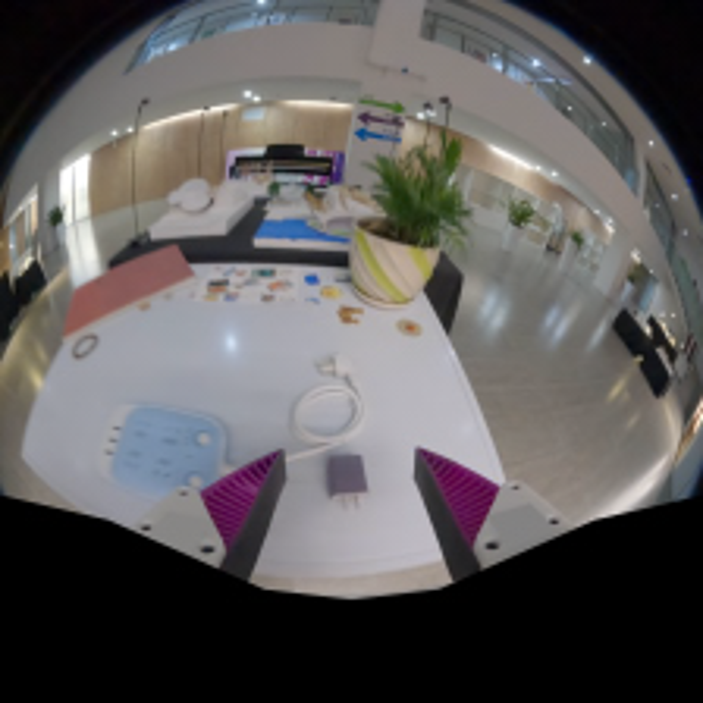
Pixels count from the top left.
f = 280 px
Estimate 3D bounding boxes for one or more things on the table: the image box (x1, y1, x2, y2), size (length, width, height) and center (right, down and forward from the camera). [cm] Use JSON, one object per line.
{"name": "dark gray power adapter", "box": [326, 455, 367, 505], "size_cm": [4.8, 3.9, 2.3], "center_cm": [-0.6, 14.0, 27.6]}

